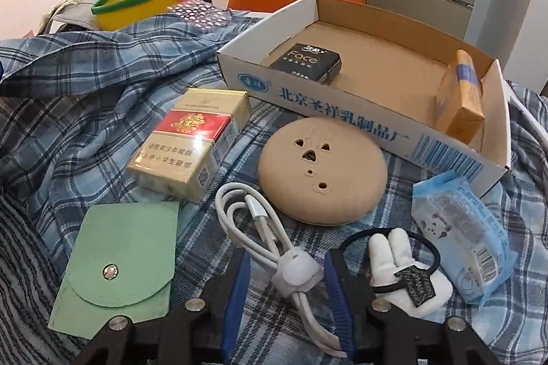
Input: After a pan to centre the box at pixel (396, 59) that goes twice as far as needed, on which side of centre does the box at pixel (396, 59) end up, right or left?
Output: left
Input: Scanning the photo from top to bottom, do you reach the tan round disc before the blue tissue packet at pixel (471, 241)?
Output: yes
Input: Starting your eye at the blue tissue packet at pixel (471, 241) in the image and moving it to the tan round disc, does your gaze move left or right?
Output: left
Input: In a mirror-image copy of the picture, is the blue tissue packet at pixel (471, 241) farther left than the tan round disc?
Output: yes
